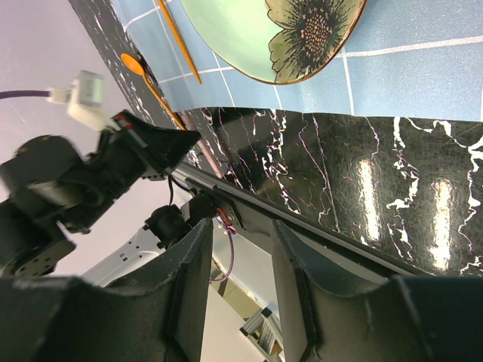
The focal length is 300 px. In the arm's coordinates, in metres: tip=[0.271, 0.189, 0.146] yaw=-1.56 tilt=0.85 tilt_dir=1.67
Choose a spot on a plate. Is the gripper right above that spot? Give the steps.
Plate: pixel (279, 41)
Going straight down, the gripper lands at: (389, 105)
Gap right in the image ≈ -0.094 m
Gap up in the image ≈ 0.013 m
Image right, in the arm's axes = (cos(yaw), sin(yaw)) = (cos(-1.56), sin(-1.56)) = (0.011, -1.000)
Image up, in the arm's axes = (-sin(yaw), cos(yaw)) = (1.000, 0.011)
Move = gap right * image right + gap up * image up = -0.094 * (0.011, -1.000) + 0.013 * (1.000, 0.011) = (0.012, 0.094) m
Target = tip + move = (0.271, 0.189) + (0.012, 0.094) = (0.283, 0.283) m
Distance to move = sqrt(0.012^2 + 0.094^2) = 0.095 m
Lined up (within 0.02 m)? 0.095 >= 0.02, so no
